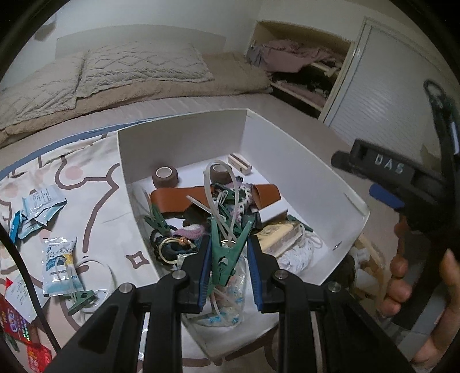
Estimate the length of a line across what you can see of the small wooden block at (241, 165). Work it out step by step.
Real span: about 6.2 cm
Endpoints: (229, 155), (251, 173)
Apparent span = sqrt((251 - 229)^2 + (173 - 155)^2) = 28 px
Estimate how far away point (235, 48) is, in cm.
101.0
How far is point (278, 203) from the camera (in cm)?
26.2
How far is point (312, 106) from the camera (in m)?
0.948
